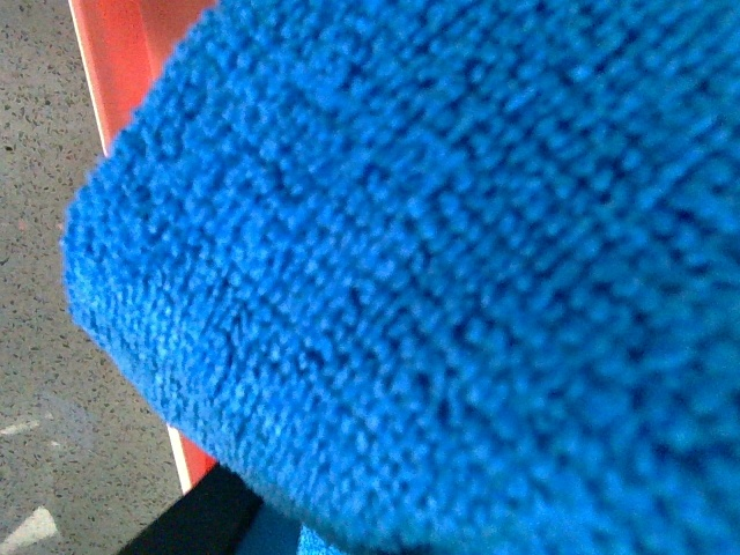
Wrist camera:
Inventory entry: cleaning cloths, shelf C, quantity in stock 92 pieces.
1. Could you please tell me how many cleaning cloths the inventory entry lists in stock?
The entry lists 92 pieces in stock.
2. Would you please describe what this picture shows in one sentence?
A fluffy blue cloth fills most of the view in close-up, with a reddish object with a pale edge behind it and a speckled grey surface on the left.
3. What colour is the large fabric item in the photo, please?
The fabric item is bright blue.
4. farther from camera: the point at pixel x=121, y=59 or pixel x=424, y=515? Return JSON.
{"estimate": "point at pixel x=121, y=59"}
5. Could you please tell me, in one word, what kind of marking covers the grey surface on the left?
Speckles
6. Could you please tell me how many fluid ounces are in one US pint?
16 US fluid ounces
